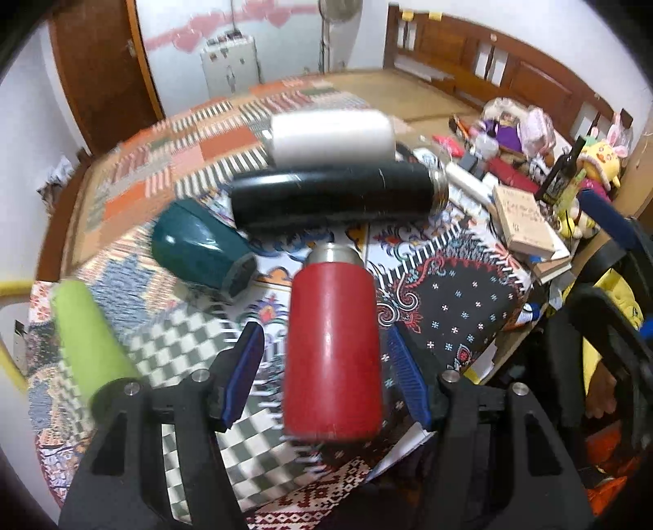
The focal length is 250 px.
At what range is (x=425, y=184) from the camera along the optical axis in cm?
21.1

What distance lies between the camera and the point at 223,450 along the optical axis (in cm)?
13.7

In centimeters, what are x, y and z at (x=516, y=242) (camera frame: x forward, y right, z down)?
(34.7, 33.0, -3.5)

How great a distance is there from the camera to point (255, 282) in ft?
0.720

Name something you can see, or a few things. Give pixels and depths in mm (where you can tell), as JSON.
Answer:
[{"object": "green cup", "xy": [90, 343]}, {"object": "red cup", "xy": [333, 347]}, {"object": "patterned cloth", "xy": [461, 310], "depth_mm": 199}, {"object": "white cup", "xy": [331, 137], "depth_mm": 229}, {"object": "black flask", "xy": [335, 200], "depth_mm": 212}, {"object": "teal cup", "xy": [204, 249], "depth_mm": 170}]

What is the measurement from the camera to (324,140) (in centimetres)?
22.9

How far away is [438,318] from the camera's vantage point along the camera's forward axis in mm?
195

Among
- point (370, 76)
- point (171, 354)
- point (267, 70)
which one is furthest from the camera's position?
point (267, 70)

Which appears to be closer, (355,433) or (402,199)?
(355,433)

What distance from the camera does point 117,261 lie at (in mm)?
241

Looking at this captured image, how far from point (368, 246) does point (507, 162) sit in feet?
2.534

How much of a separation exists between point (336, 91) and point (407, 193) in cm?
103.7

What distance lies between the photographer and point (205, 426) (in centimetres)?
5.3

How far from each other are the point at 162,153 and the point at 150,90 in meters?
1.214

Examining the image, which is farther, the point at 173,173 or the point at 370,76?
the point at 370,76

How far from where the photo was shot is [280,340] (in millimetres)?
190

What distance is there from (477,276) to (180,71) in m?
2.155

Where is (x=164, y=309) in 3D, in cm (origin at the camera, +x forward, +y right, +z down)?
(20.6, -15.9, 4.6)
